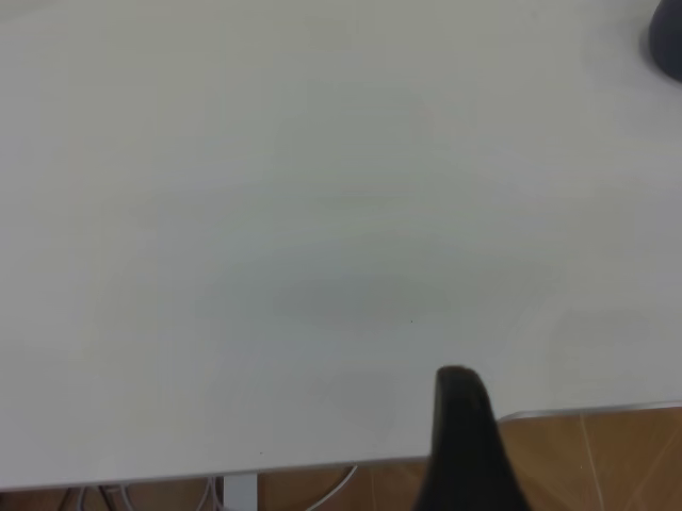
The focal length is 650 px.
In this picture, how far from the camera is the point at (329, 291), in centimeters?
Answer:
It's roughly 50.2 cm from the lens.
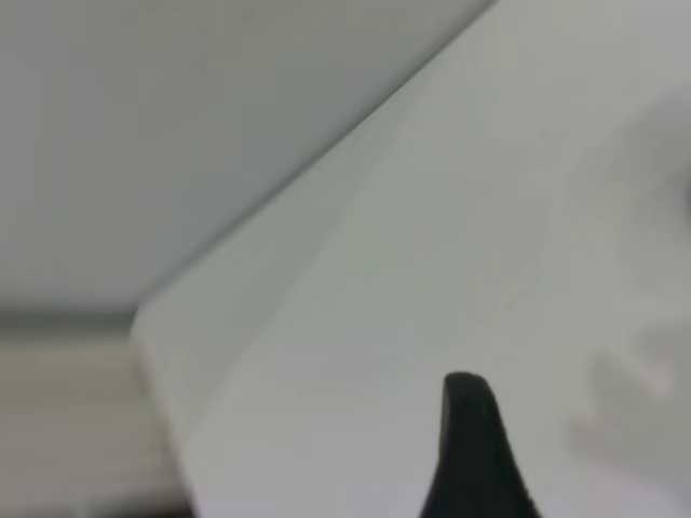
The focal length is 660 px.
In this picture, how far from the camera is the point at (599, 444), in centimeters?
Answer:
It's roughly 46.8 cm from the lens.
